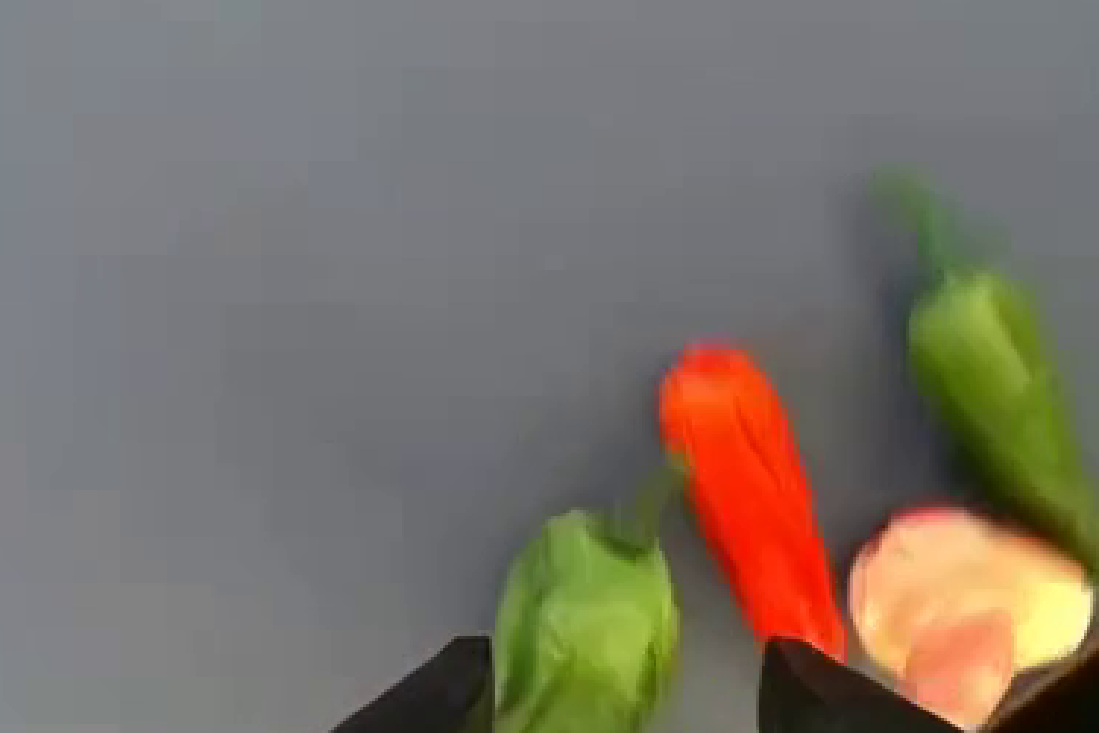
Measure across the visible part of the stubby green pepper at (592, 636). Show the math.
Actual span ≈ 2.5 cm
Edge pixels: (496, 638), (677, 635)
Span in pixels = √((677 - 496)² + (638 - 635)²) = 181 px
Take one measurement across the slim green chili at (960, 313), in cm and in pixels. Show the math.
Actual span ≈ 6.2 cm
Edge pixels: (896, 179), (1076, 558)
Span in pixels = √((1076 - 896)² + (558 - 179)²) = 420 px
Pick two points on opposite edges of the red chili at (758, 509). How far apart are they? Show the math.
Actual span ≈ 1.6 cm
Edge pixels: (705, 532), (810, 487)
Span in pixels = √((810 - 705)² + (532 - 487)²) = 114 px
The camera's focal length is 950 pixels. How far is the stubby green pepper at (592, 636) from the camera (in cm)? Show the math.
Distance from the camera = focal length × actual span / span in pixels = 950 × 2.5 / 181 = 13.1 cm
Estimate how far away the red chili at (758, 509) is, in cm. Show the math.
Distance from the camera = focal length × actual span / span in pixels = 950 × 1.6 / 114 = 13.3 cm
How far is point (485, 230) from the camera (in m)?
0.117
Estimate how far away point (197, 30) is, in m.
0.102
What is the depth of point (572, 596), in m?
0.122
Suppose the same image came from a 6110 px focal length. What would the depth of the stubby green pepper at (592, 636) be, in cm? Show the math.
Distance from the camera = focal length × actual span / span in pixels = 6110 × 2.5 / 181 = 84.4 cm
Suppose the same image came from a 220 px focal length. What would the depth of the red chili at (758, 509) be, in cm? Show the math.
Distance from the camera = focal length × actual span / span in pixels = 220 × 1.6 / 114 = 3.1 cm
